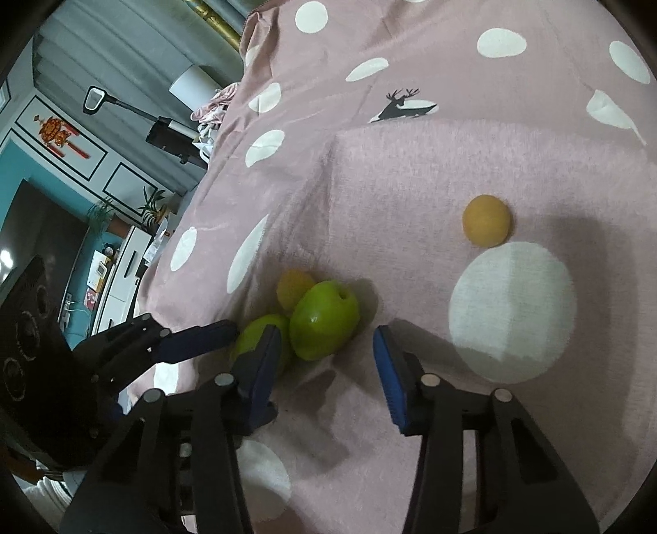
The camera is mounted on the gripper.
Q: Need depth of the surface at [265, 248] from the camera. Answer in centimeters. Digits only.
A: 16.6
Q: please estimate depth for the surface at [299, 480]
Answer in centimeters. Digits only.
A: 11.1
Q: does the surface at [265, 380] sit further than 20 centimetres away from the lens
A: no
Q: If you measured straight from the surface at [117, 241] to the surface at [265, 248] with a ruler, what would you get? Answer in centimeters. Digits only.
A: 228.8
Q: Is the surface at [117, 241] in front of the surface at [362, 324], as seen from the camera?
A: no
